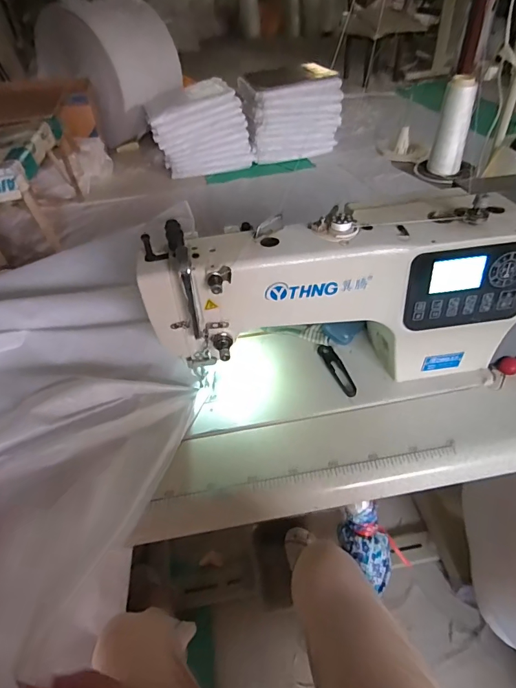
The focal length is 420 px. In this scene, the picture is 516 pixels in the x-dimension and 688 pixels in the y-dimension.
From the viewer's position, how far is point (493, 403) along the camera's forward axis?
1.909 feet

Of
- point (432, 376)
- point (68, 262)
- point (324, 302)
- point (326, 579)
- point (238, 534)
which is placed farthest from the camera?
point (238, 534)

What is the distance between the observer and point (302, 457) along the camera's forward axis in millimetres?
539

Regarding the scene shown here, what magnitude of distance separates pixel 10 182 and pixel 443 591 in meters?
2.203

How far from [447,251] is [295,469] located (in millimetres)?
312

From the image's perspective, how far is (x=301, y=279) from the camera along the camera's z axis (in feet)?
1.547

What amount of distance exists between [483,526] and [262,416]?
0.635 m

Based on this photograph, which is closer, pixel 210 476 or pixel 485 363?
pixel 210 476

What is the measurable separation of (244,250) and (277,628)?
38.84 inches

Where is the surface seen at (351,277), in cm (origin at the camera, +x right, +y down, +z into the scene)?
(10.6, -7.5, 47.8)

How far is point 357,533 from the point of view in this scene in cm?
68.5

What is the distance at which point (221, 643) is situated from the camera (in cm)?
105.0

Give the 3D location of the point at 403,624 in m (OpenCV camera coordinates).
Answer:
(0.352, 0.681, 1.024)

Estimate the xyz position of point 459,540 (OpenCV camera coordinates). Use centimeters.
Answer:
(50.1, 49.0, 105.2)

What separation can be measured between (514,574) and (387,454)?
0.528 m

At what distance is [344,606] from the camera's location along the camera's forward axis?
0.528 m

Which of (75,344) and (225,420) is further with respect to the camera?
(75,344)

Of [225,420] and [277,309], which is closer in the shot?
[277,309]

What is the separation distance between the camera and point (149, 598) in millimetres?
936

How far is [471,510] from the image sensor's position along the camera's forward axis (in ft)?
3.137

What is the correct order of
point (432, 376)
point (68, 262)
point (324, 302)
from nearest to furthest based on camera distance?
point (324, 302) → point (432, 376) → point (68, 262)

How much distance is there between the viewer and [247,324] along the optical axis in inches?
19.94

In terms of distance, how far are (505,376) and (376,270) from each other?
0.288 meters
